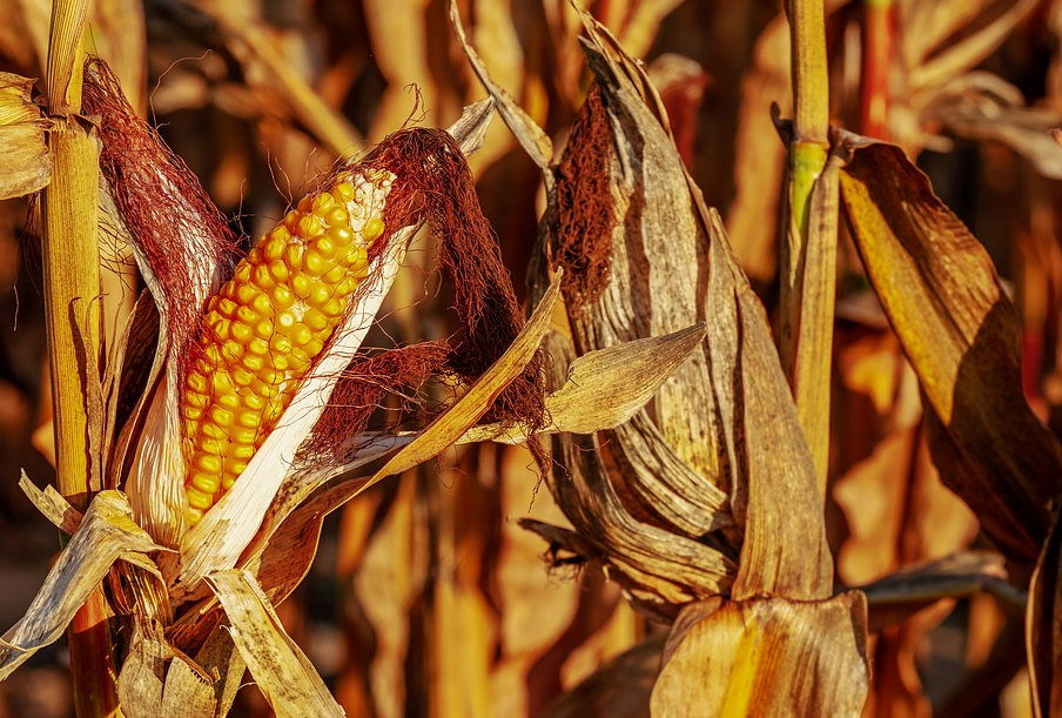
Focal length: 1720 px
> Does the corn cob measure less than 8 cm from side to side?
Yep.
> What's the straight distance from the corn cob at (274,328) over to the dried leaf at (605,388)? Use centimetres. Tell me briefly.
My estimate is 13.7 cm.
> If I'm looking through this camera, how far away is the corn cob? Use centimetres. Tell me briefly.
Its depth is about 64.2 cm.
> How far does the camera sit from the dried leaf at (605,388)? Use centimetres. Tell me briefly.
It's about 69.1 cm away.
